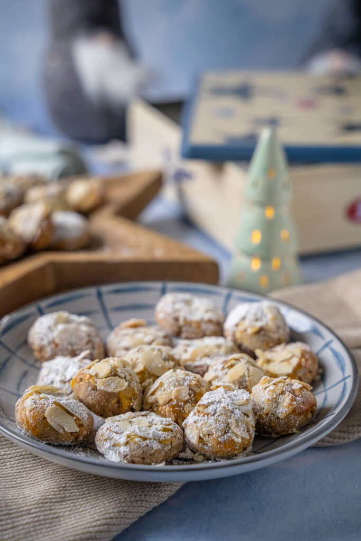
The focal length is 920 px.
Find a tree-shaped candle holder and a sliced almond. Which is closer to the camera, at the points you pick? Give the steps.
Tree-shaped candle holder: at (266, 223), depth ≈ 65.5 cm
Sliced almond: at (61, 420), depth ≈ 43.9 cm
Depths: 43.9 < 65.5
Closer to the camera: sliced almond
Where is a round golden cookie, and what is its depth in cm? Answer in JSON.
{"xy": [139, 438], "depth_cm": 42.8}
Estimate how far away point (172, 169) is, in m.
0.87
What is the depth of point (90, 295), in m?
0.58
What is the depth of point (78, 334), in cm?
52.0
